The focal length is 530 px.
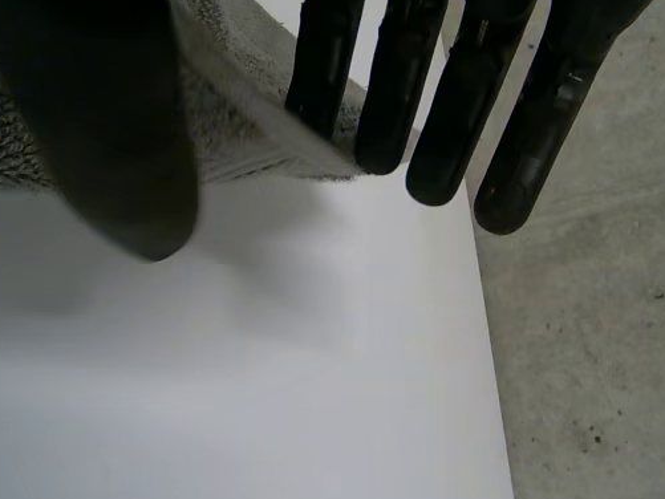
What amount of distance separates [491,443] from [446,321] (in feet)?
0.383

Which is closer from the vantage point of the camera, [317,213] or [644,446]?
[317,213]

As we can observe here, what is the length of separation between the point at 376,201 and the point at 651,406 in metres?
0.291

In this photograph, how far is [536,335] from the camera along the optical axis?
491mm

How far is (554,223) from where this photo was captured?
0.512 metres

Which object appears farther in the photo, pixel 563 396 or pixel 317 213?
pixel 563 396

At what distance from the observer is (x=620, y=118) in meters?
0.509

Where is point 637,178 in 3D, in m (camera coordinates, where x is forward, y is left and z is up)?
(0.484, -0.286, 0.067)

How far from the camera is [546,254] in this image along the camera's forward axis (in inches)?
20.00

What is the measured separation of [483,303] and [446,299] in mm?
110

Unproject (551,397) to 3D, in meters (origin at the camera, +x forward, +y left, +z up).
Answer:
(0.468, -0.196, -0.133)

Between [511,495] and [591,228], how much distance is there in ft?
0.832

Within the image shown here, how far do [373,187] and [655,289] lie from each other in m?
0.278

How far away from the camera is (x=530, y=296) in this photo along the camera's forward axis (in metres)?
0.504

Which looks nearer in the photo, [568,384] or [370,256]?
[370,256]

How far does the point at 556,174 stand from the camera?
0.526 meters

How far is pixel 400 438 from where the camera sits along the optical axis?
1.034 ft

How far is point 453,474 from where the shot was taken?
0.364m

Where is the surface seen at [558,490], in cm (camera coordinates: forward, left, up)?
(44.3, -19.2, -20.5)

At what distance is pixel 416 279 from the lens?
0.386 m

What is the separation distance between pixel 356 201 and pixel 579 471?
0.309m
